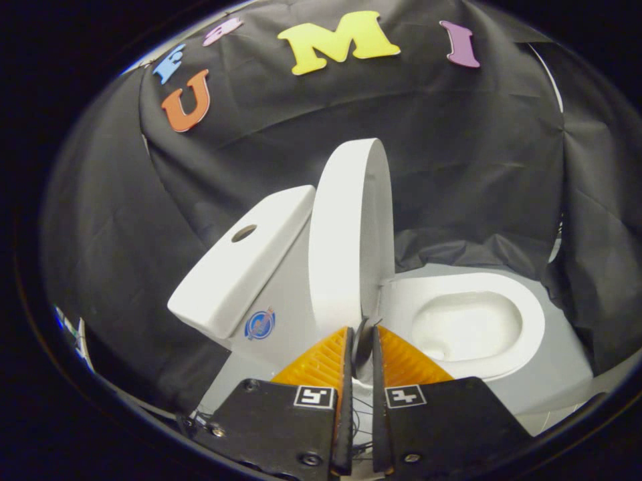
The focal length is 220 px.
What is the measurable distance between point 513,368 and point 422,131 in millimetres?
902

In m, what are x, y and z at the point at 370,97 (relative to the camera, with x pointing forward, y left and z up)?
(0.598, -0.144, 0.601)

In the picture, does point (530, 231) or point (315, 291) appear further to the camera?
point (530, 231)

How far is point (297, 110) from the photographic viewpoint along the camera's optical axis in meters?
0.672

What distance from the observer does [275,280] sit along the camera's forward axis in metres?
0.287

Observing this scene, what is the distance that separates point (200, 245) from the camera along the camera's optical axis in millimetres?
1106

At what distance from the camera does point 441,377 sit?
67 millimetres

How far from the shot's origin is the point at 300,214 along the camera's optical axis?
0.376m

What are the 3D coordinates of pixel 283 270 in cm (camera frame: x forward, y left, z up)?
(31.0, 5.6, -5.0)

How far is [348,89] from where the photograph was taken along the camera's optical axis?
1.914ft

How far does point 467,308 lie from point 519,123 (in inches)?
32.84

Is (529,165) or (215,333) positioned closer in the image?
(215,333)

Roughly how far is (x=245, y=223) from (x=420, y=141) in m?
0.722

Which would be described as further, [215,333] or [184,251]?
[184,251]

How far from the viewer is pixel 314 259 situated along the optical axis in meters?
0.137

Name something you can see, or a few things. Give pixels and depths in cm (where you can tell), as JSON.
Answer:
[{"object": "toilet lid", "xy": [348, 234], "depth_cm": 13.1}, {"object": "small round blue sticker", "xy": [259, 324], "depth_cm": 24.7}, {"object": "pale bowl", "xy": [465, 326]}, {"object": "white cistern", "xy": [245, 267], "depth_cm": 24.8}, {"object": "toilet seat", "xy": [518, 347], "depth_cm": 23.3}, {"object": "small square black-and-white marker", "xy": [313, 397], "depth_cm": 6.1}]

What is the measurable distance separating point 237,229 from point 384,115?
0.685 m

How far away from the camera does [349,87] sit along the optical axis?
0.578 meters
